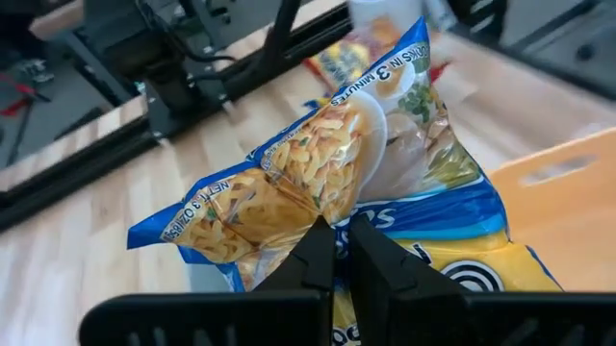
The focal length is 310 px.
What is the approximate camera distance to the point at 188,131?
443mm

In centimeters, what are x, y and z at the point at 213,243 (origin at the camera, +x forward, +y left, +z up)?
(12.4, 3.9, -2.7)

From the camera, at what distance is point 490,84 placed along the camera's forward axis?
1.112 ft

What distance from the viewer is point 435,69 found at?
0.377 metres

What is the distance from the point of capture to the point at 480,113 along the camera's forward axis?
1.045ft

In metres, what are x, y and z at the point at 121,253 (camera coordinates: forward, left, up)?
(0.337, 0.206, -0.084)

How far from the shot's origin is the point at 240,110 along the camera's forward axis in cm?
44.1

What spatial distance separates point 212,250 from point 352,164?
0.067 m

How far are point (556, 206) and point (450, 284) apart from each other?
0.212 m

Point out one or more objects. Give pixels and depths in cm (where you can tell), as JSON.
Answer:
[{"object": "yellow packet", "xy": [473, 274]}, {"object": "blue-white noodle packet", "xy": [318, 173], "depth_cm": 10.6}]

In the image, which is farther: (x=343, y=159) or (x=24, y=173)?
(x=24, y=173)

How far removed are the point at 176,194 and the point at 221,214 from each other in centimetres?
27.6

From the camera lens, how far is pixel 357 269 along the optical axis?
8.3 centimetres

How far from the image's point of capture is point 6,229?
41.9 centimetres

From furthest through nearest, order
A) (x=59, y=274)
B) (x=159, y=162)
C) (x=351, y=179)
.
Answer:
(x=159, y=162), (x=59, y=274), (x=351, y=179)

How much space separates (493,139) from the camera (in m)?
0.296

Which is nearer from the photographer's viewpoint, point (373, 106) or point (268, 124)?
point (373, 106)

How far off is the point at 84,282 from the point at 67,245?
0.071 metres
